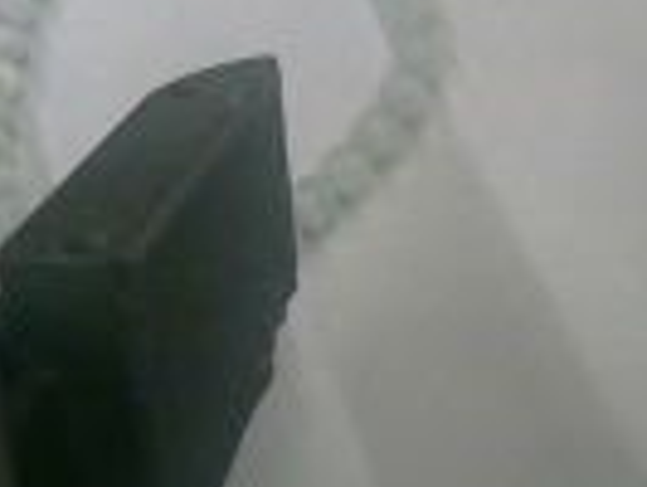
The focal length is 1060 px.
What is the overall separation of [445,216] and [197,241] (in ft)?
0.153

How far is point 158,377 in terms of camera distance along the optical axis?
7.4 centimetres

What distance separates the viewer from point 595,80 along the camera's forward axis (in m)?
0.126

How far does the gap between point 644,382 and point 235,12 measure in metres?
0.070

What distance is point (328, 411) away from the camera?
11.3 cm

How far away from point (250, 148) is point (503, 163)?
4.2cm

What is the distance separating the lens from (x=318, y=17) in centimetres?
13.7

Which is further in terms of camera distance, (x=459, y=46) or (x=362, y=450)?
(x=459, y=46)

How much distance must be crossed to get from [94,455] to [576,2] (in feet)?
0.281

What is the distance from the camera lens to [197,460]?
8.0 centimetres

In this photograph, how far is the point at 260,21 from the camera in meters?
0.138

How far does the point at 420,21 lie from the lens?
13.3cm

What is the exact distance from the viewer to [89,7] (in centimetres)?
14.4

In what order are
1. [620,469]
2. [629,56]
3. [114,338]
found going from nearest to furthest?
[114,338], [620,469], [629,56]

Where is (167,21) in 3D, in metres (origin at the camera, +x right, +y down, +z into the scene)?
(-0.019, -0.029, 0.140)

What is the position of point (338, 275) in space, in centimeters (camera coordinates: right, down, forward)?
(0.2, 0.3, 12.0)

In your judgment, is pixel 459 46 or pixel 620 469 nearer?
pixel 620 469

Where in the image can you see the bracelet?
[177, 31]
